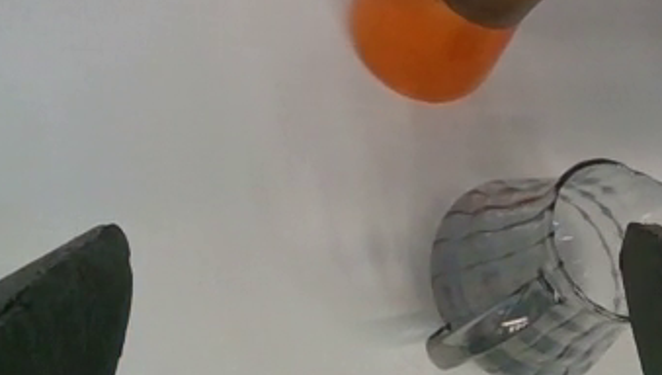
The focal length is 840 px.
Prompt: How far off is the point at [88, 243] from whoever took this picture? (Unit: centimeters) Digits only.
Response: 14

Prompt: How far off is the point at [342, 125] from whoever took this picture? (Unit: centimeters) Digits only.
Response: 45

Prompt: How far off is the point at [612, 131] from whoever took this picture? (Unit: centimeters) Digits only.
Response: 52

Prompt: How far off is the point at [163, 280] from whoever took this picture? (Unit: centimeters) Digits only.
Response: 39

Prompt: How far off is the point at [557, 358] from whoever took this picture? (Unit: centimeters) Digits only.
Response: 39

